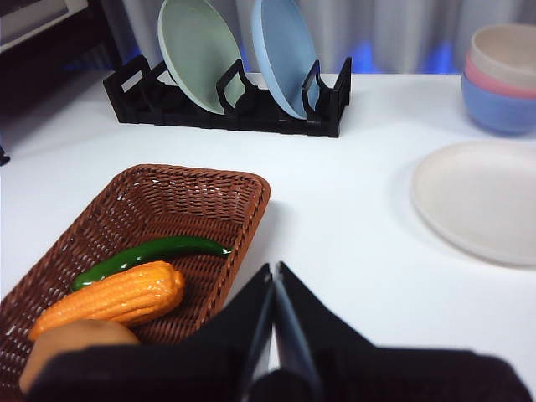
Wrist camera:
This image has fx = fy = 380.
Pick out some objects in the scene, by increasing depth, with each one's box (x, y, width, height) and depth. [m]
1. brown egg: [19, 320, 121, 74], 0.290 m
2. orange corn cob: [28, 261, 157, 80], 0.331 m
3. green chili pepper: [71, 236, 160, 55], 0.392 m
4. white plate: [412, 141, 124, 124], 0.449 m
5. brown wicker basket: [0, 165, 270, 235], 0.469 m
6. pink bowl: [465, 53, 71, 46], 0.490 m
7. blue bowl: [462, 74, 74, 60], 0.495 m
8. beige bowl: [469, 24, 67, 66], 0.547 m
9. blue plate: [252, 0, 68, 120], 0.602 m
10. green plate: [157, 0, 88, 115], 0.628 m
11. black dish rack: [104, 55, 248, 82], 0.695 m

